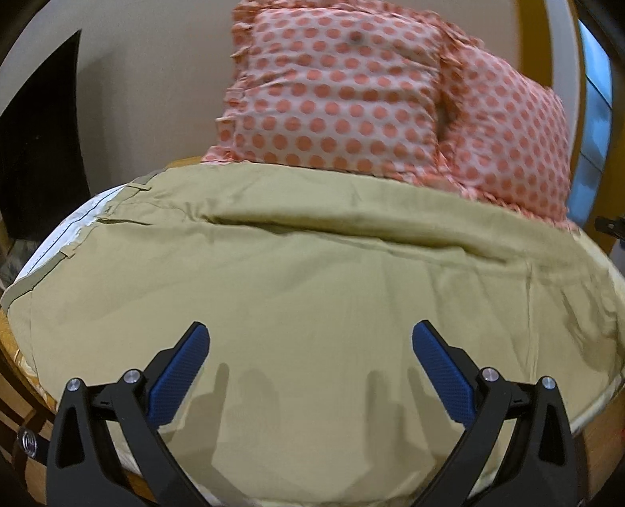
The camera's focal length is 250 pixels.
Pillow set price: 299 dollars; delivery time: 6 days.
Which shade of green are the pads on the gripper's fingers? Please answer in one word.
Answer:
Blue
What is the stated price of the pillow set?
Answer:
The stated price of the pillow set is 299 dollars.
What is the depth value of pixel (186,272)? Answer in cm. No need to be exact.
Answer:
~18 cm.
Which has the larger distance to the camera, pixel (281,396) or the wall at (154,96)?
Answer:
The wall at (154,96).
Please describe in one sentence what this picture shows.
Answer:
The picture shows a robotic gripper in front of a surface covered with a beige cloth, with polka-dotted pillows resting at the far side.
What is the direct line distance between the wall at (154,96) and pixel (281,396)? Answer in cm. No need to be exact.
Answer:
~75 cm.
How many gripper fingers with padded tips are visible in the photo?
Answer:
There are two gripper fingers with padded tips.
